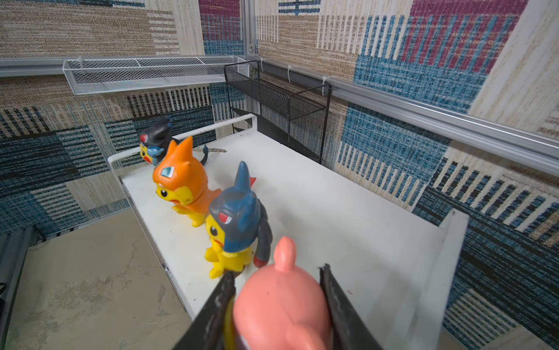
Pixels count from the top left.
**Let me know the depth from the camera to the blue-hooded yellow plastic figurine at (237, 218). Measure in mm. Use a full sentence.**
The z-distance from the camera to the blue-hooded yellow plastic figurine at (237, 218) is 113 mm.

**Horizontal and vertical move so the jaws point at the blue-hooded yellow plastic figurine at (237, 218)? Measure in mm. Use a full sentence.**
Aiming the tool tip at the blue-hooded yellow plastic figurine at (237, 218) without moving forward requires 21 mm left and 15 mm up.

